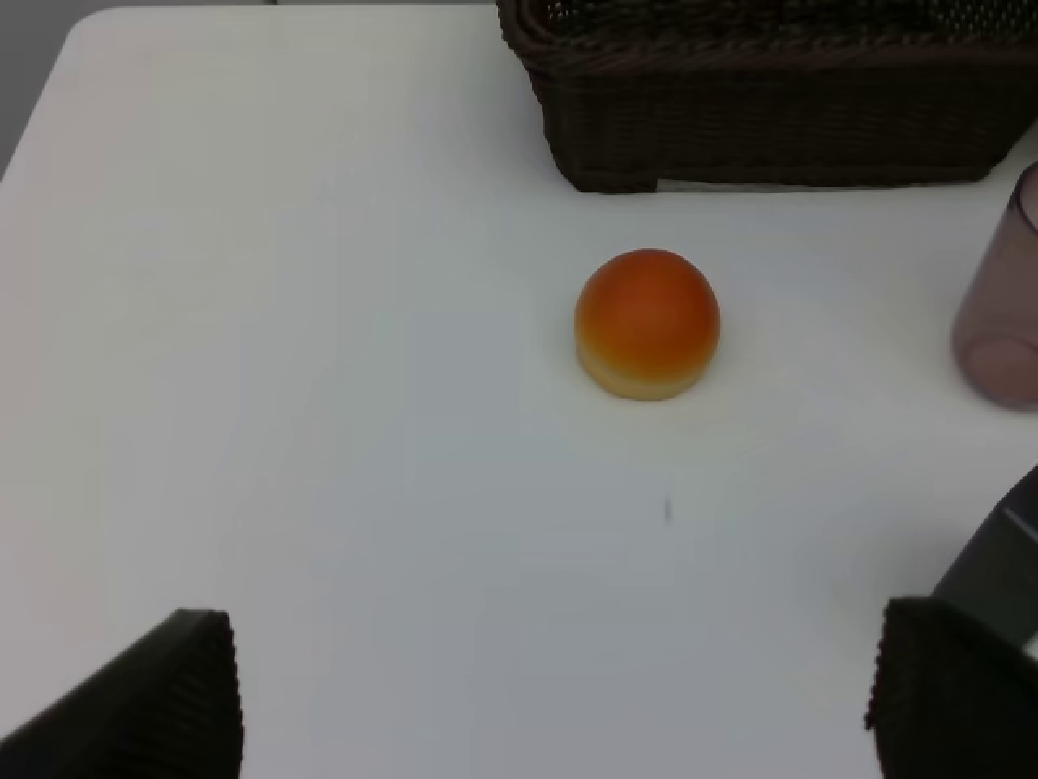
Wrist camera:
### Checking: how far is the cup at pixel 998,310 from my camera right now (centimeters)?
41.2 cm

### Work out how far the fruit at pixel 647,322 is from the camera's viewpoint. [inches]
16.7 in

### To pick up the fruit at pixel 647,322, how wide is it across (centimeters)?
6.4 cm

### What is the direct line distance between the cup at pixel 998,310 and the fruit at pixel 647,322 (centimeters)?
14.4 cm

